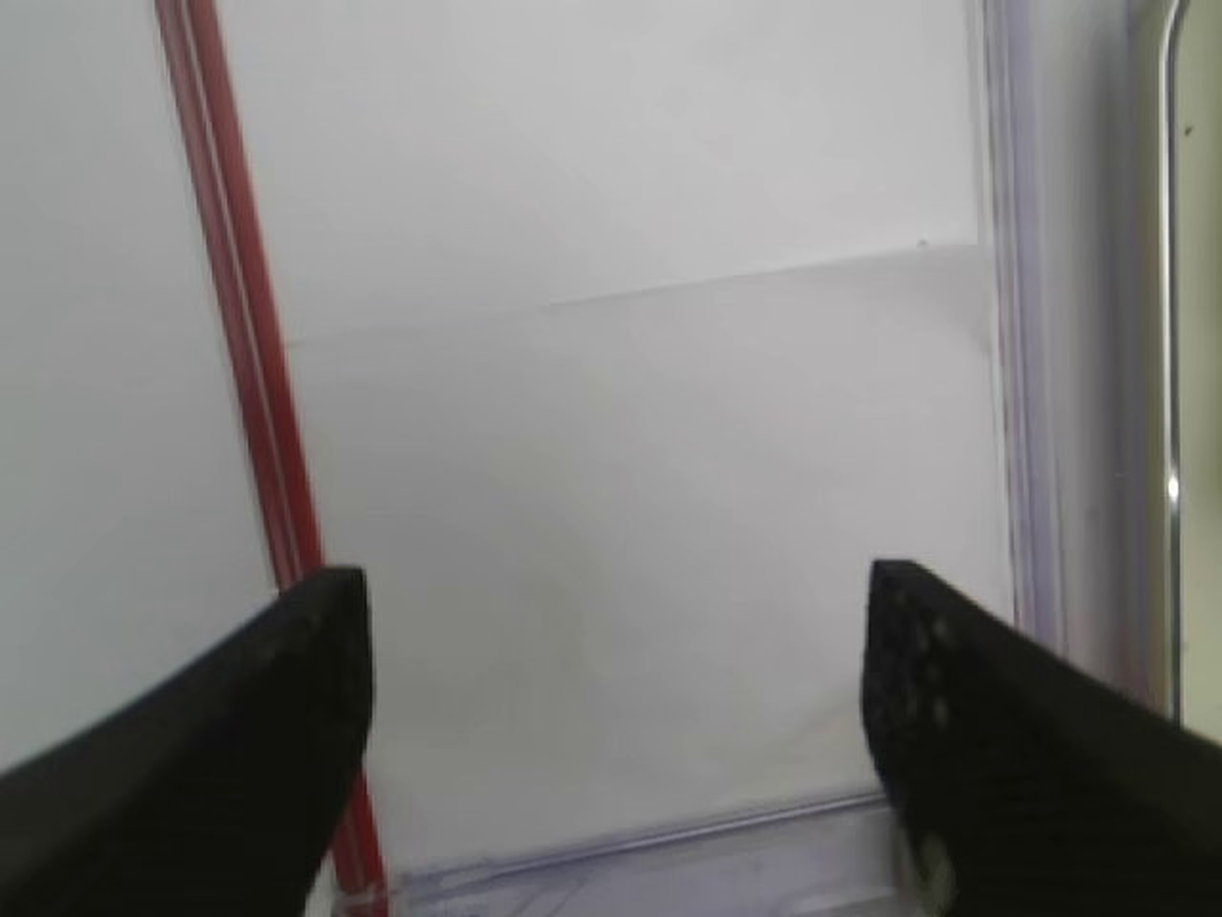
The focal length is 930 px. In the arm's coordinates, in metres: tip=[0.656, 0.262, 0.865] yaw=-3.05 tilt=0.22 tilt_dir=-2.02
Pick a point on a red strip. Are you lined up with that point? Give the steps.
Red strip: at (291, 476)
Going straight down, the gripper lands at: (566, 468)
Gap right in the picture ≈ -0.058 m
Gap up in the picture ≈ -0.001 m
Picture right, in the arm's axes = (cos(yaw), sin(yaw)) = (cos(-3.05), sin(-3.05)) = (-0.996, -0.091)
Picture up, in the arm's axes = (-sin(yaw), cos(yaw)) = (0.091, -0.996)
Move = gap right × picture right + gap up × picture up = -0.058 × (-0.996, -0.091) + (-0.001) × (0.091, -0.996) = (0.058, 0.006) m
Goal = tip + move = (0.656, 0.262) + (0.058, 0.006) = (0.714, 0.268) m
Distance to move = √(0.058² + 0.006²) = 0.058 m
Lined up (within 0.02 m)? 0.058 ≥ 0.02, so no
